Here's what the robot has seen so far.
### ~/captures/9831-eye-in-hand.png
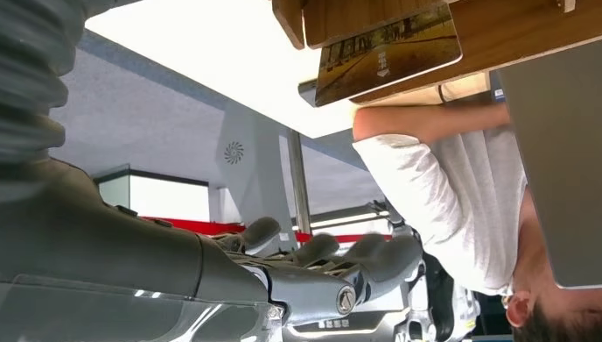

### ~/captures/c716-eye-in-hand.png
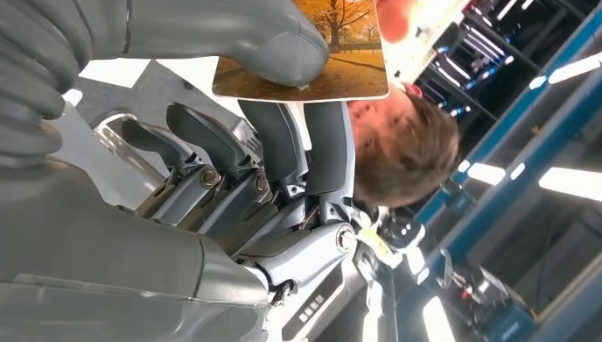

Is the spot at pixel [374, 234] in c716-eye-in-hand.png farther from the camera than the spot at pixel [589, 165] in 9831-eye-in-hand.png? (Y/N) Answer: Y
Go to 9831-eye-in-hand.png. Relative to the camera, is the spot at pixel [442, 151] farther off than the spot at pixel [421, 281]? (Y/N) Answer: N
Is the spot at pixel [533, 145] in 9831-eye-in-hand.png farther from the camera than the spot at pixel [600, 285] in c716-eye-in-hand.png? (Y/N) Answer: N
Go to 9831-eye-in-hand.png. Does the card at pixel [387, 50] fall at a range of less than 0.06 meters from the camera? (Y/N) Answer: N
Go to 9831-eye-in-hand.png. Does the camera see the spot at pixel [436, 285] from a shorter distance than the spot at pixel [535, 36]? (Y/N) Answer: N
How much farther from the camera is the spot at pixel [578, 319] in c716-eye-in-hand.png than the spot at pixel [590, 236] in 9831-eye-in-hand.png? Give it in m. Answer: 1.503 meters
